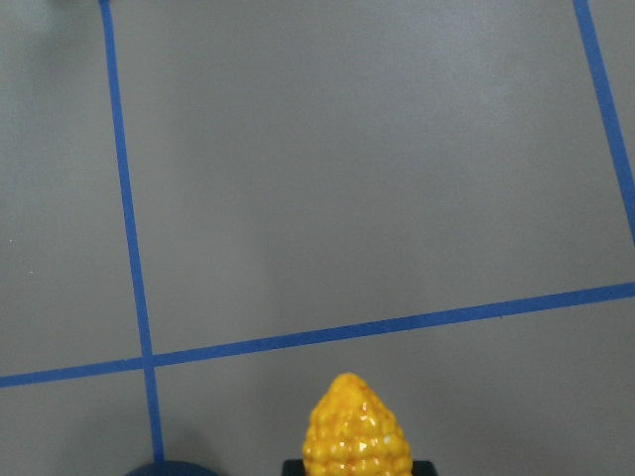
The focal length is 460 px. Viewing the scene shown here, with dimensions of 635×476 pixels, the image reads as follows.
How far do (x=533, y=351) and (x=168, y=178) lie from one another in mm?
328

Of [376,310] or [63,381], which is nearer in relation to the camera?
[376,310]

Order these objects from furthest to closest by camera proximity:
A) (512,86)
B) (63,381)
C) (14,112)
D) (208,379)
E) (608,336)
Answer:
1. (14,112)
2. (63,381)
3. (208,379)
4. (512,86)
5. (608,336)

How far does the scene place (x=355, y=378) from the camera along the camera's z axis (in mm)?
160

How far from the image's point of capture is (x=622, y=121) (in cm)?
33.0

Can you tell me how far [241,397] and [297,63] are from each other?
28.3cm

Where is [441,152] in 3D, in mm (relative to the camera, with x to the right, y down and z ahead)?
(96, -66, 357)

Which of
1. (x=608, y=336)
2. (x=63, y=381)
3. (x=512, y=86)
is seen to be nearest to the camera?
(x=608, y=336)

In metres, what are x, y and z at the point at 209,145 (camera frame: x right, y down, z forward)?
(-0.095, -0.080, 0.401)

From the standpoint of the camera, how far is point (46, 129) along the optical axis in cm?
44.2

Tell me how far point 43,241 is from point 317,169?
272 millimetres

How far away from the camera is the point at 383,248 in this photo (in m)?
0.360

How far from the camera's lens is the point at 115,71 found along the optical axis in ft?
1.409

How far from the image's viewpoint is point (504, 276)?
13.34 inches

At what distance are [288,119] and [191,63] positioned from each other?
10.8 centimetres

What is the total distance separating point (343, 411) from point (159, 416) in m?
0.300

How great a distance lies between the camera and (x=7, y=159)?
44.9cm

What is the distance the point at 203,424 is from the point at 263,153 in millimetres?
233

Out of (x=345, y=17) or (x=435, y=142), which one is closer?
(x=435, y=142)

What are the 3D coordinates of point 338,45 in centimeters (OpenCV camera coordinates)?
(1.8, -16.0, 38.3)

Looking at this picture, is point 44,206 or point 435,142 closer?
point 435,142

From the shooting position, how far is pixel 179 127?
0.409m

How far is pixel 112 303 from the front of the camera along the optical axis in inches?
16.12
